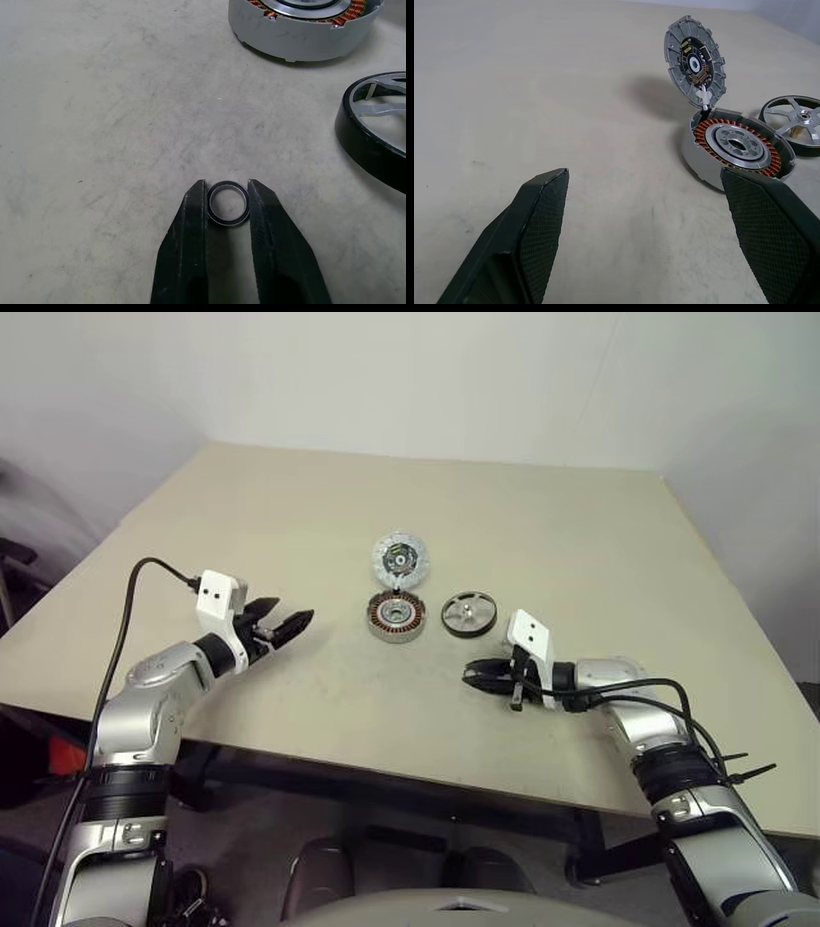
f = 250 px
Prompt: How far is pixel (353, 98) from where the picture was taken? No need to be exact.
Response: The depth is 11 cm.

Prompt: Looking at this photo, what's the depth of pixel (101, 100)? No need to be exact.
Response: It's about 13 cm away.

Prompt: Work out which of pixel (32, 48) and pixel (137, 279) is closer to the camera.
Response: Pixel (137, 279) sits closer.

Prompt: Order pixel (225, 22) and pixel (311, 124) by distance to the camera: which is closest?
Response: The closer one is pixel (311, 124).

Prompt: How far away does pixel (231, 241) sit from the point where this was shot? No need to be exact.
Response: Pixel (231, 241) sits about 9 cm away.

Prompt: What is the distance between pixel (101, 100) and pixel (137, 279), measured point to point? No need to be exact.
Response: The distance is about 9 cm.

